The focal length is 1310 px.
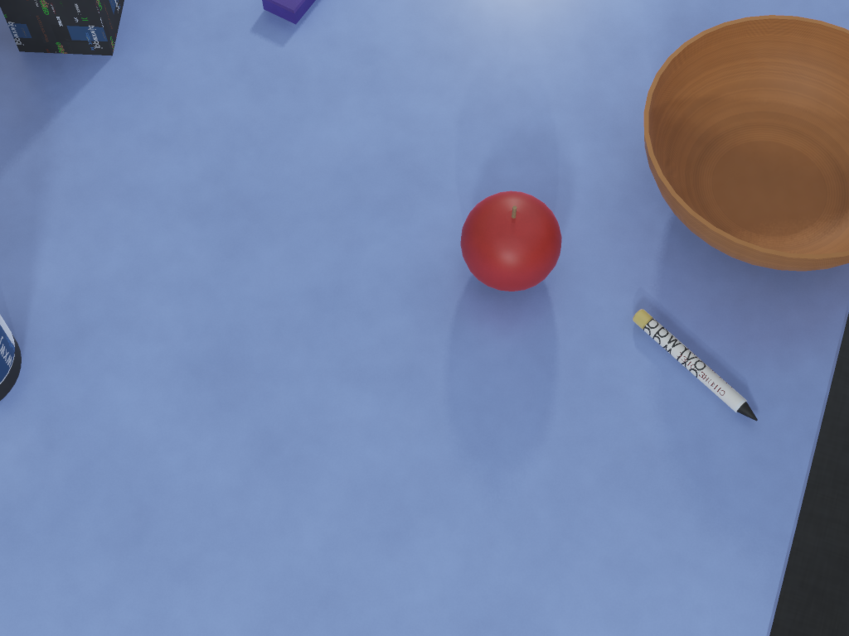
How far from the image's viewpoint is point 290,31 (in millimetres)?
927

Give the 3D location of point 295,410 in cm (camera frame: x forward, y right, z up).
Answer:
(79.0, -7.8, -5.6)

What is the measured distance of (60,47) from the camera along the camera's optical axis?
911 millimetres

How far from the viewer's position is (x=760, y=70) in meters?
0.870

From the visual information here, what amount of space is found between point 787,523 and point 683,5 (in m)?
0.390

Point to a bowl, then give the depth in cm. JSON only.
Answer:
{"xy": [757, 140], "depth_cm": 87.6}

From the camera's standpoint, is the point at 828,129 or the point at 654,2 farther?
the point at 654,2

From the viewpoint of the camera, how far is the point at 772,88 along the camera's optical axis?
875 millimetres

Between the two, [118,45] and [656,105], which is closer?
[656,105]

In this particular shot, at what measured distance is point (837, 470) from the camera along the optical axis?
1.555m

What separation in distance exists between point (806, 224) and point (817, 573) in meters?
0.768

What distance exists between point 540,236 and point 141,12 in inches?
13.98

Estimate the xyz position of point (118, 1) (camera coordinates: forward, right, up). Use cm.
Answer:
(92.3, -21.7, 22.4)

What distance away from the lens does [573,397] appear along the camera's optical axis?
31.22 inches

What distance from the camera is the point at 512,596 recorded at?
2.414 ft

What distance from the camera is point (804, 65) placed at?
0.865 metres

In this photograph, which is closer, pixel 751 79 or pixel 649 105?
pixel 649 105

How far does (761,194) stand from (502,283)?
19.4cm
